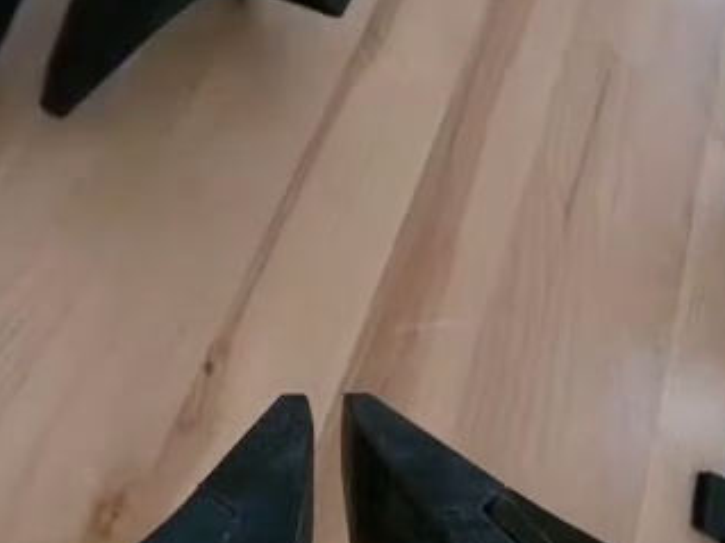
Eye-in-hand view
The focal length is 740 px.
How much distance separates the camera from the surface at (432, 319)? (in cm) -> Approximately 28.2 cm.
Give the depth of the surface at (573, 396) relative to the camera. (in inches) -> The surface at (573, 396) sits about 12.1 in away.
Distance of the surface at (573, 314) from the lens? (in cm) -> I'd estimate 32.0 cm.
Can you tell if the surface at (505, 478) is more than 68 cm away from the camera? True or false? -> false
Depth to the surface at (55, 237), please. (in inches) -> I'd say 8.6 in.
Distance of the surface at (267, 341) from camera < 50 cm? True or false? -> true
